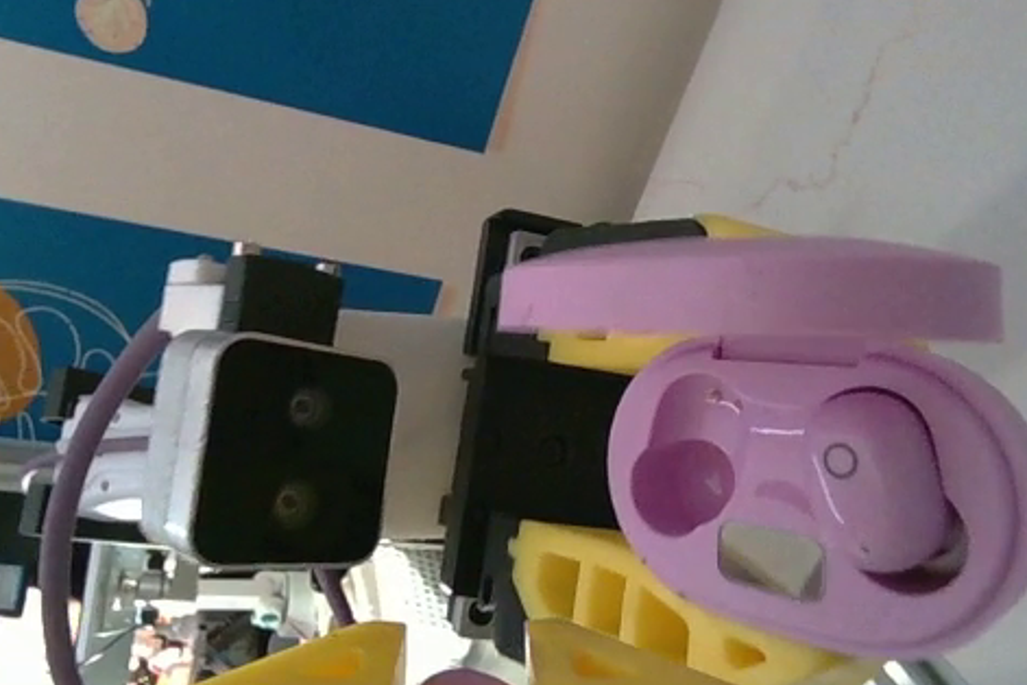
The longest visible dimension of the glossy lilac earbud is 2.1 centimeters.
The lilac case appears at a camera distance of 7.9 centimeters.
For the glossy lilac earbud, the width is 1.3 centimeters.
The glossy lilac earbud appears at a camera distance of 10.0 centimeters.
